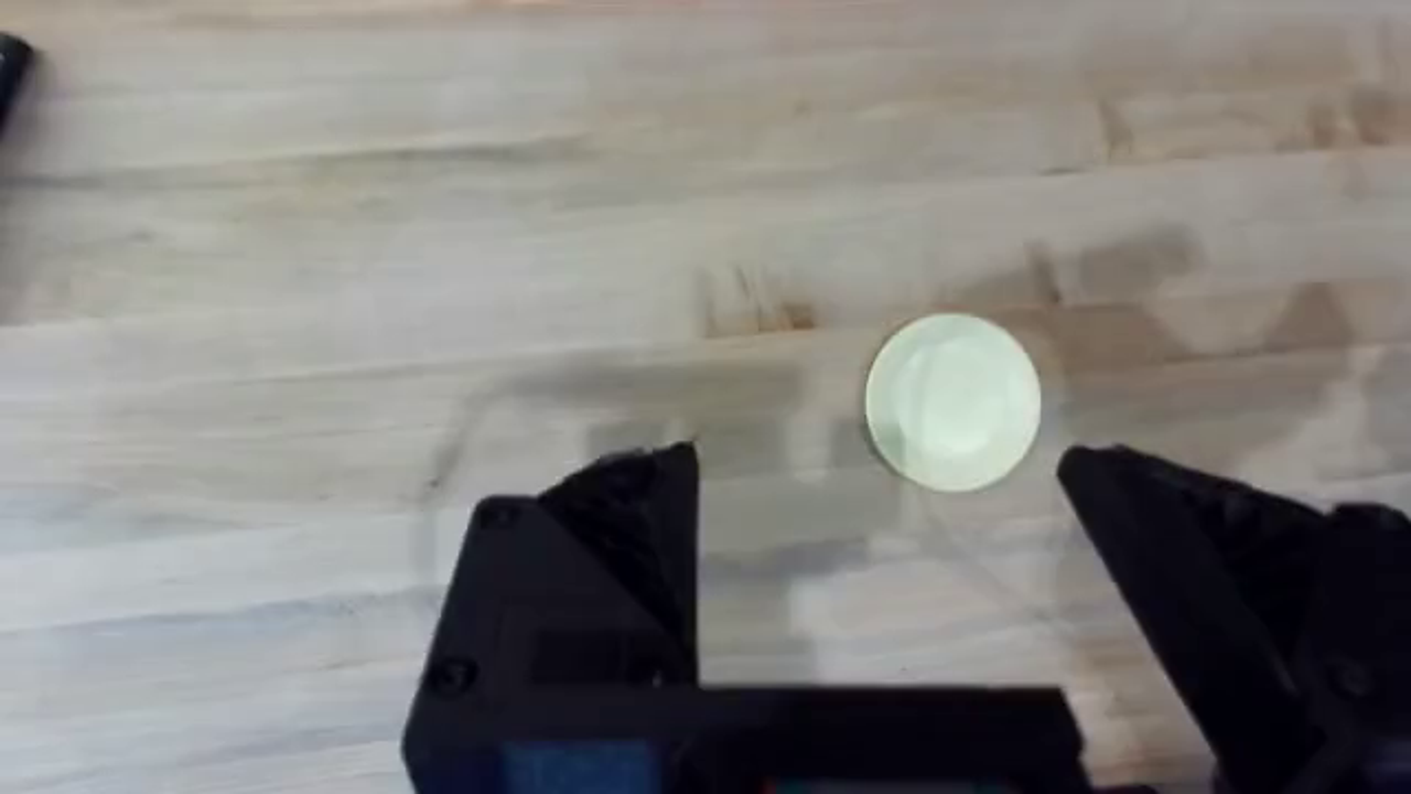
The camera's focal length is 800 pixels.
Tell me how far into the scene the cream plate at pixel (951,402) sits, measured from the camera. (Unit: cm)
Approximately 52.2 cm.
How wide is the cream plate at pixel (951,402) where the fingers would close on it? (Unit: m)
Approximately 0.117 m.
